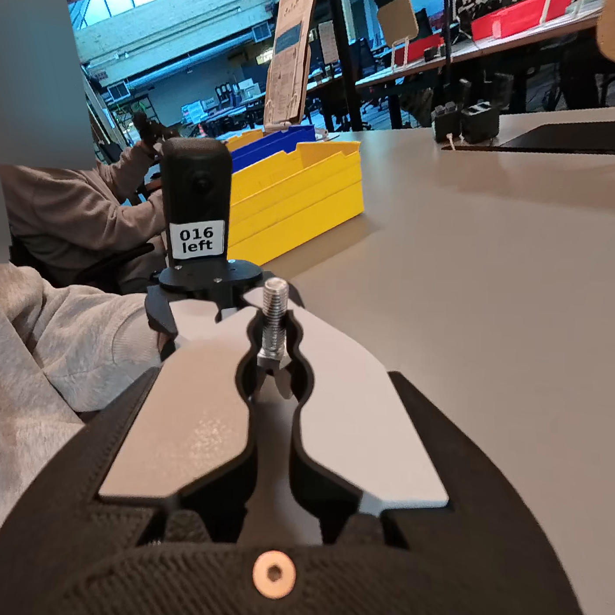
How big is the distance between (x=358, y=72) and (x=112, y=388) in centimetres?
551.6

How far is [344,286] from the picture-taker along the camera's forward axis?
42.2cm

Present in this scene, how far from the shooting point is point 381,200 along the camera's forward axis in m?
0.616

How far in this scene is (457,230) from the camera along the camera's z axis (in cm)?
45.3

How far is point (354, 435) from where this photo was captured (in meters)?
0.077

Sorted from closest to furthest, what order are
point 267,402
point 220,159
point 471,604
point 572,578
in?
point 471,604, point 572,578, point 220,159, point 267,402

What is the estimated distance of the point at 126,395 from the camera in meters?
0.082

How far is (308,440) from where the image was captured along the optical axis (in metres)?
0.075

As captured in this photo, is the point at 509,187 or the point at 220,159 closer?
the point at 220,159

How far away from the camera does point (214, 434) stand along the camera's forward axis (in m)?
0.073

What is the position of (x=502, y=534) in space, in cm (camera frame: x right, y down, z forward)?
(3.3, 3.9, 6.1)

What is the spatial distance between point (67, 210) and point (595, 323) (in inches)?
41.77

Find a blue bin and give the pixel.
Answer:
[265, 143]

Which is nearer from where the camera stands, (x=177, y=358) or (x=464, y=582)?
(x=464, y=582)

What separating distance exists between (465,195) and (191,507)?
22.00 inches

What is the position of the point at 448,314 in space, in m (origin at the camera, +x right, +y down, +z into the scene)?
(0.124, 0.007, 0.328)

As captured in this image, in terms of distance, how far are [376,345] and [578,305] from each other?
0.154 m

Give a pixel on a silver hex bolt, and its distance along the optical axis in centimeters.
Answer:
(274, 327), 13.8 centimeters

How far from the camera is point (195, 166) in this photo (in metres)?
0.219
